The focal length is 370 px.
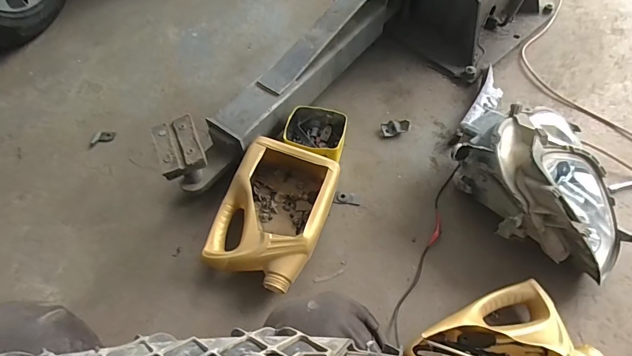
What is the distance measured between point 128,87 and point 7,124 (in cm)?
30.4

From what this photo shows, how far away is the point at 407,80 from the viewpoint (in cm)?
106.1

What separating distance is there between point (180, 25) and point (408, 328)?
1.09 metres

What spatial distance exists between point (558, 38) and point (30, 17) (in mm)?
1596

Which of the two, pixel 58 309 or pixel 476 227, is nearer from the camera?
pixel 58 309

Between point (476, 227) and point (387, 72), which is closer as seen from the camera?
point (476, 227)

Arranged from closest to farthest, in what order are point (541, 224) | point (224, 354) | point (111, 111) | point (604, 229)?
point (224, 354)
point (541, 224)
point (604, 229)
point (111, 111)

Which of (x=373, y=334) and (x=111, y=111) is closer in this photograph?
(x=373, y=334)

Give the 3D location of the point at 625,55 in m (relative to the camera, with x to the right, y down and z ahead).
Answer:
(0.940, -0.371, 1.138)

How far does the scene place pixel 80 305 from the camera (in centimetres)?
70.0

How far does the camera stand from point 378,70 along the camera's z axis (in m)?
1.08

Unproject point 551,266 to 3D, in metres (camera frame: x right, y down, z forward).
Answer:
(0.459, 0.172, 0.735)

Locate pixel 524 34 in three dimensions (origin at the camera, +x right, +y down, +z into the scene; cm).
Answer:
(65.1, -44.8, 116.9)

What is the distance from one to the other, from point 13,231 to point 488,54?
129.4 centimetres

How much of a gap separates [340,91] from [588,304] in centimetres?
73.5

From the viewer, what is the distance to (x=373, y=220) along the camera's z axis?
2.723 ft

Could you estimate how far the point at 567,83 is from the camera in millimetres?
1071

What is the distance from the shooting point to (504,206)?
740 mm

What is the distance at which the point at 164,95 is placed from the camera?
101.9cm

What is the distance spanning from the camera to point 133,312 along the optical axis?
69.4cm

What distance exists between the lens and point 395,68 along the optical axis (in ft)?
3.55

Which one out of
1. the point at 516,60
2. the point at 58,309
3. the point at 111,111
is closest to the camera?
the point at 58,309

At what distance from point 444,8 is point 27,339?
3.720 ft
